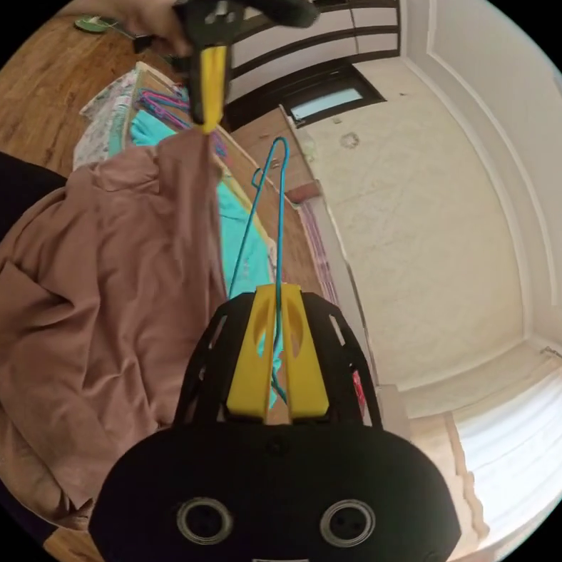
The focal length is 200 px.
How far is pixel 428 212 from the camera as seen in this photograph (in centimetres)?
183.1

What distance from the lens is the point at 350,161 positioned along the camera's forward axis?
2.118 meters

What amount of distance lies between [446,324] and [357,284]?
3.874 feet

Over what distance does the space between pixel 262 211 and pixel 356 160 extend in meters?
1.751

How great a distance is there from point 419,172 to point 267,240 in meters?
2.214

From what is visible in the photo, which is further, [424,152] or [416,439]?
[424,152]

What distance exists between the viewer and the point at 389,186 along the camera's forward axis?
1980mm

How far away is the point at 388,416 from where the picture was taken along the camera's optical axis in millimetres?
1527

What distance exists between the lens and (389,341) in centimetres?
205.9

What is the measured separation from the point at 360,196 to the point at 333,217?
1.343 feet

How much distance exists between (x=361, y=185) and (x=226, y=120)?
2375mm

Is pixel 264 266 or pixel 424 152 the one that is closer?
pixel 264 266

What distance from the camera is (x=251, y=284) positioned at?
2.123 ft

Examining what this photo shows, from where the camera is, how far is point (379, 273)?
2.070 metres

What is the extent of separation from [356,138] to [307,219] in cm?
127.2

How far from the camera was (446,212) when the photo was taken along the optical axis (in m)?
1.750

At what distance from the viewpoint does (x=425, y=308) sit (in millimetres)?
1899

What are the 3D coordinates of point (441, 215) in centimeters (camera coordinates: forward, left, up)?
(178.0, -179.5, 74.8)

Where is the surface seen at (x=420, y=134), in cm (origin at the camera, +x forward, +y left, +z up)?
(178.4, -176.1, 186.1)

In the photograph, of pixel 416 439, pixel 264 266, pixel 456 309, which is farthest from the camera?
pixel 456 309

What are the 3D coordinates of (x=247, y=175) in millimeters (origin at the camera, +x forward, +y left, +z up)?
(1047, 189, 601)

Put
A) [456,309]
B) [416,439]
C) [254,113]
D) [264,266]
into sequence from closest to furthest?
1. [264,266]
2. [416,439]
3. [456,309]
4. [254,113]

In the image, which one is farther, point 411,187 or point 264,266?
point 411,187
